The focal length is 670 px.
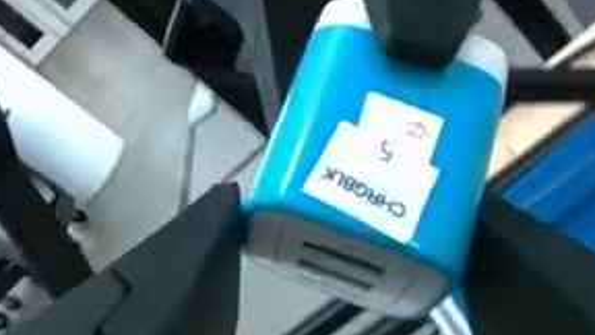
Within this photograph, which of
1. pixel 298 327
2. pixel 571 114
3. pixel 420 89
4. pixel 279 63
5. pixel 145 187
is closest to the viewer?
pixel 420 89

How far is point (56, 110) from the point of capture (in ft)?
14.368

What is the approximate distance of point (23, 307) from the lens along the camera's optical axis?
3.946m

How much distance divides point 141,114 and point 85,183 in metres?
0.746

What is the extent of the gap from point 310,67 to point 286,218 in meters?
0.021

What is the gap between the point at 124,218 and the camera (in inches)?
152.23

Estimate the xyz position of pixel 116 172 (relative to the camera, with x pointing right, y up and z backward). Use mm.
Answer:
(-1219, -26, -4535)

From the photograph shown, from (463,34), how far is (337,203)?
2.9cm

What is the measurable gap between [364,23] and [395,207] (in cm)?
2.6

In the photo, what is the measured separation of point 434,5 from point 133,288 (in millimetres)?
53

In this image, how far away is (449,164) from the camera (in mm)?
87

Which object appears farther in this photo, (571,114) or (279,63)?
(571,114)

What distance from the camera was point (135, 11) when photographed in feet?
1.268

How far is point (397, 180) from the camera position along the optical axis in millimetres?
85

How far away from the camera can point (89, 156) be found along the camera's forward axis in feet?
14.717

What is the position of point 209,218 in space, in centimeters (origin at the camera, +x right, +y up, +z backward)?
(-1.2, -0.7, -9.2)

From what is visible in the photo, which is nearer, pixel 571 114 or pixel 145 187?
pixel 571 114

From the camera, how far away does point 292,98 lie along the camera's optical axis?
0.092 meters

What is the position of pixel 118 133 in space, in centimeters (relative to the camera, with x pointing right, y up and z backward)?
(-130.0, 25.5, -486.5)

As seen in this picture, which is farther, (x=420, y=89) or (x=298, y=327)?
(x=298, y=327)

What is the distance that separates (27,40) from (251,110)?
184.00 inches

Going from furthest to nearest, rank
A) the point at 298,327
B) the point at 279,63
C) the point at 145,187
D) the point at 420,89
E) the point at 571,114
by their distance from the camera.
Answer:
the point at 145,187 > the point at 298,327 > the point at 571,114 > the point at 279,63 > the point at 420,89

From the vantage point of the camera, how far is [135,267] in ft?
0.250
